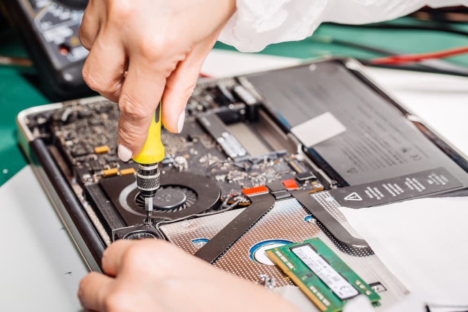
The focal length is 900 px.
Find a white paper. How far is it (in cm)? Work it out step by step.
Pixel: (318, 129)
Endpoints: (294, 134), (341, 123)
Span in the image = √((341 − 294)² + (134 − 123)²) = 48 px
Actual span ≈ 3.7 cm
Depth = focal length × actual span ÷ span in the image = 900 × 3.7 ÷ 48 = 69.4 cm
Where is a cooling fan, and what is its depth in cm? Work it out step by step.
Pixel: (165, 199)
Endpoints: (109, 198), (219, 194)
Span in the image = √((219 − 109)² + (198 − 194)²) = 110 px
Actual span ≈ 7.5 cm
Depth = focal length × actual span ÷ span in the image = 900 × 7.5 ÷ 110 = 61.4 cm
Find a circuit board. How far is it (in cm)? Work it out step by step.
Pixel: (185, 160)
Endpoints: (51, 153), (311, 167)
Span in the image = √((311 − 51)² + (167 − 153)²) = 260 px
Actual span ≈ 18.9 cm
Depth = focal length × actual span ÷ span in the image = 900 × 18.9 ÷ 260 = 65.4 cm
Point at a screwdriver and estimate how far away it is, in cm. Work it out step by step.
Pixel: (150, 164)
Endpoints: (145, 224), (160, 101)
Span in the image = √((160 − 145)² + (224 − 101)²) = 124 px
Actual span ≈ 7.5 cm
Depth = focal length × actual span ÷ span in the image = 900 × 7.5 ÷ 124 = 54.4 cm
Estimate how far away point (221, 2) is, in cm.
53.4
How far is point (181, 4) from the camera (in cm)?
51.4
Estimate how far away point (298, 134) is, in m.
0.685
